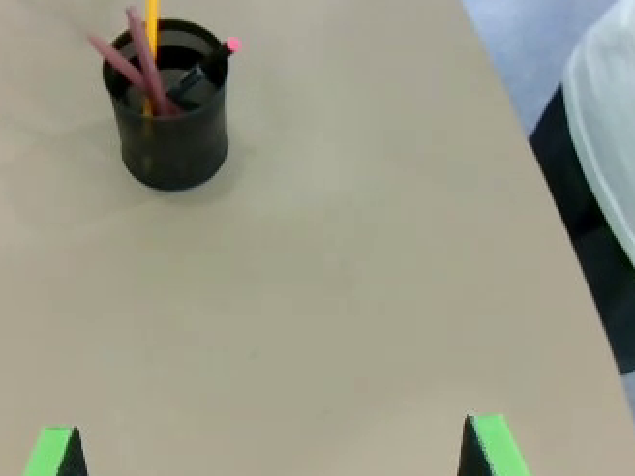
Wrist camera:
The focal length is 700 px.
Quick one: depth of the brownish-red pencil near (117, 57)?
Options: 74 centimetres | 129 centimetres | 43 centimetres
-> 43 centimetres
Please report the distance between the lens and the spot at (626, 215).
Options: 31 centimetres | 67 centimetres
-> 67 centimetres
Camera distance of the spot at (138, 208)?
Options: 102 centimetres | 208 centimetres | 50 centimetres
-> 50 centimetres
What's the depth of the spot at (455, 426) in this frame?
Options: 47 centimetres | 28 centimetres | 17 centimetres
-> 47 centimetres
The spot at (514, 322) — depth?
Options: 31 centimetres | 80 centimetres | 50 centimetres
-> 50 centimetres
